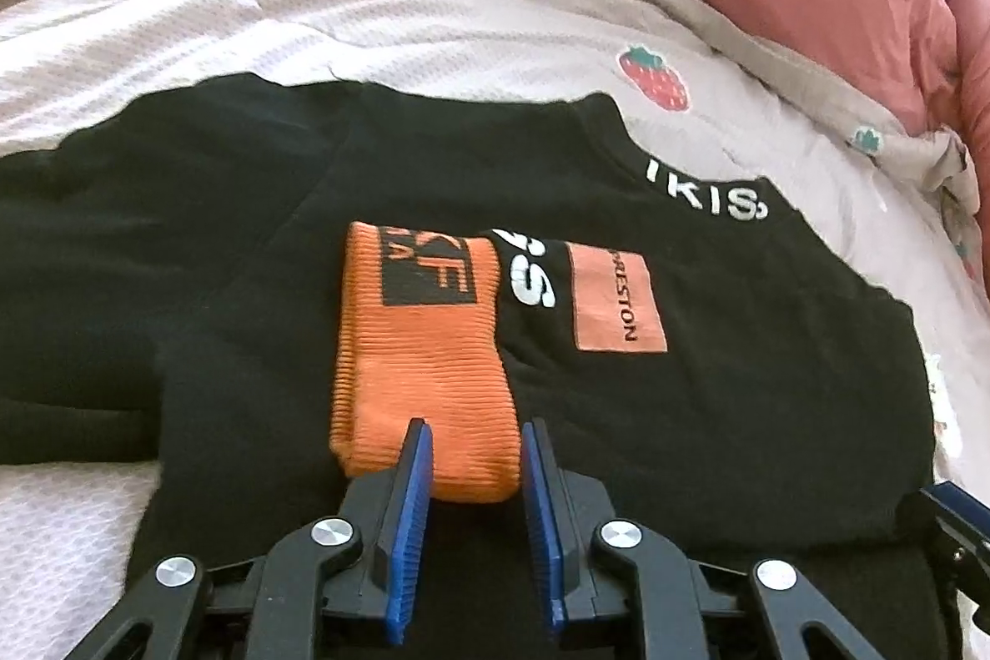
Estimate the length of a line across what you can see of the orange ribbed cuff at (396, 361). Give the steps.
True size ≈ 5.1 cm
Endpoints: (337, 356), (503, 370)
Apparent size = √((503 − 337)² + (370 − 356)²) = 167 px
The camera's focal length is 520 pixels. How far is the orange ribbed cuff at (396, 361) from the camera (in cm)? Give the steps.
Distance = focal length × true size ÷ apparent size = 520 × 5.1 ÷ 167 = 15.9 cm
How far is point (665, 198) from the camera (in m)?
0.246
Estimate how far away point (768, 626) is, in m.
0.050
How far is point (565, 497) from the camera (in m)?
0.086
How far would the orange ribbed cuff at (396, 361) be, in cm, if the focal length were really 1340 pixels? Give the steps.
Distance = focal length × true size ÷ apparent size = 1340 × 5.1 ÷ 167 = 40.9 cm
